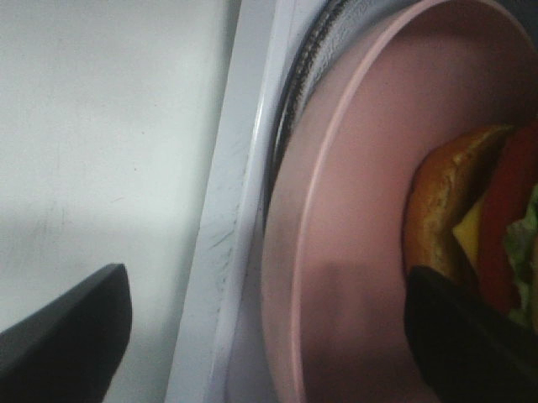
Suppose the burger at (472, 222) gets bumped leftward in the photo. Does that move it toward the centre? Yes.
Hand placement for shoving the burger at (472, 222) away from the gripper: left or right side of it, from the camera's view? Left.
Which edge of the photo, right or left, is the round pink plate at (443, 69) farther from? Left.
